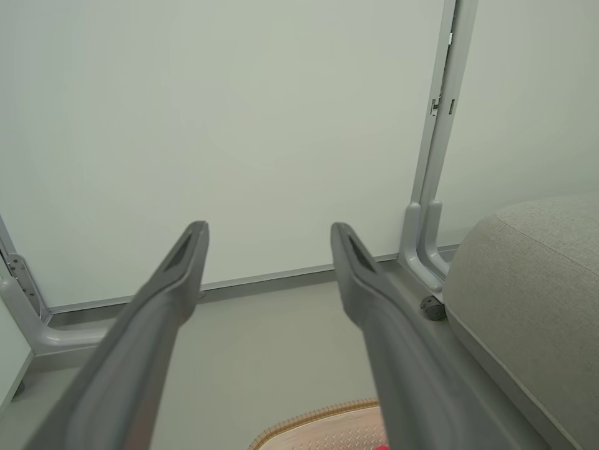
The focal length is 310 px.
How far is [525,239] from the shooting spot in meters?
0.531

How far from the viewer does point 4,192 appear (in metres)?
0.518

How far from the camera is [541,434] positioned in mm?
517

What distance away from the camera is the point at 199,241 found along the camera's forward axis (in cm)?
9.1

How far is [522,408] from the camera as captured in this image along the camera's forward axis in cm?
54.6

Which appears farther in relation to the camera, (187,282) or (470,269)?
(470,269)

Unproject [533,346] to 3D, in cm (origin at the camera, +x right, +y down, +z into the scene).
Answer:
(35.2, 18.3, 49.6)

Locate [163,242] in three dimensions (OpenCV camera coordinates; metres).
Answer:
(-0.313, 0.042, 0.676)

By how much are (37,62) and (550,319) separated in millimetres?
904

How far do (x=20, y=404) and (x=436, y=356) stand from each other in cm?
82.2

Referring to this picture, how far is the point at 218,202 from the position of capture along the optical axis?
26.65 inches

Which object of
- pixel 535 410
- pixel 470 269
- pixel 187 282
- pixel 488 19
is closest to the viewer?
pixel 187 282

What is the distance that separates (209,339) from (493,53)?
932mm

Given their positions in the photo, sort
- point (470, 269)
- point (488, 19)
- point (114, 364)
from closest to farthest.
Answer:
1. point (114, 364)
2. point (470, 269)
3. point (488, 19)

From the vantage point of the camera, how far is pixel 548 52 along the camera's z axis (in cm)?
76.4

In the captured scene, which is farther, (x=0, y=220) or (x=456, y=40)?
(x=456, y=40)

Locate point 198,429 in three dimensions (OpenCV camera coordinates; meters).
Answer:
(-0.181, 0.372, 0.538)

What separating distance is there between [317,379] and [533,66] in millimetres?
883

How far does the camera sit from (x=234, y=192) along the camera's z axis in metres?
0.679

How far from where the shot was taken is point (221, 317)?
773 mm

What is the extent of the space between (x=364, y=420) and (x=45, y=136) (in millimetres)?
723

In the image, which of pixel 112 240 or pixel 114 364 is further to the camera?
pixel 112 240

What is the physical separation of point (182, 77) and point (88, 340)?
0.566 metres
